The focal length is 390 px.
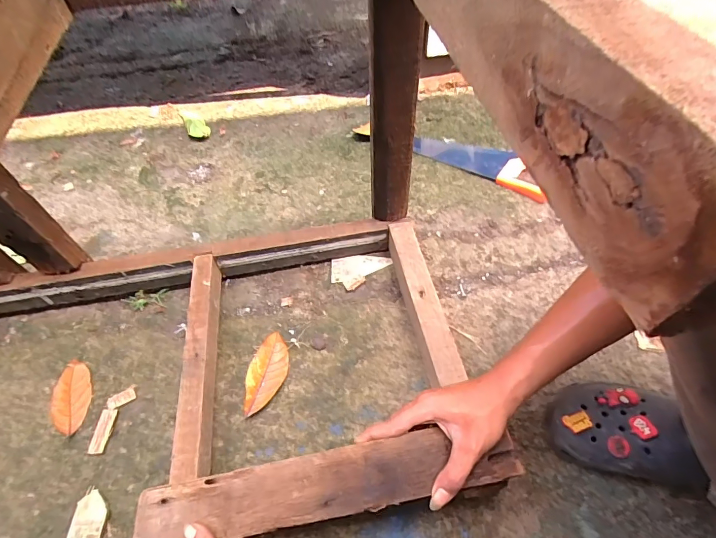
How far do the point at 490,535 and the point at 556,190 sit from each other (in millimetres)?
426

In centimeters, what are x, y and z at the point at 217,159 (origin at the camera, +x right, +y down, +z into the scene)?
(-31.1, -24.4, 87.3)

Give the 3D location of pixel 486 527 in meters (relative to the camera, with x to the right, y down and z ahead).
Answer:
(0.143, 0.289, 0.441)

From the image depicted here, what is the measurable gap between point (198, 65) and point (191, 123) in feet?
0.917

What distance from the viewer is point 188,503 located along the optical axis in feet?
1.255

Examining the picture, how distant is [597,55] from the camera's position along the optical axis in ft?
0.455

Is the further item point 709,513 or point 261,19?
point 261,19

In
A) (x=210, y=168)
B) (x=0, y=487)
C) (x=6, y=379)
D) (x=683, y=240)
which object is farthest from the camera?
(x=210, y=168)

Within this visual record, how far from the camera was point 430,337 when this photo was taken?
51.8cm

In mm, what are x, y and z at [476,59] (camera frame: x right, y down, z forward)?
(68, -120, 225)

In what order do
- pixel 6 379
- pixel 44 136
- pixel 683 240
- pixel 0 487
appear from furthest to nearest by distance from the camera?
pixel 44 136
pixel 6 379
pixel 0 487
pixel 683 240

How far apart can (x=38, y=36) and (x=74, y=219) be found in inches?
23.04

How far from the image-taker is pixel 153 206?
0.785m

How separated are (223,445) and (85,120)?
913 millimetres

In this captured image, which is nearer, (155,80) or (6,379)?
(6,379)

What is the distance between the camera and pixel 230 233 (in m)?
0.728

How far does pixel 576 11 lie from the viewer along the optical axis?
0.504 ft

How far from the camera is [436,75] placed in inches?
36.18

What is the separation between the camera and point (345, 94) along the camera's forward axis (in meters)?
0.989

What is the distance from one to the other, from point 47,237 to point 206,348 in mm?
278

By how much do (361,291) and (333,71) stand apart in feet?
2.283

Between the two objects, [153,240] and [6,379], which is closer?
[6,379]

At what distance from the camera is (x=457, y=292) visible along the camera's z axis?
62.5 cm
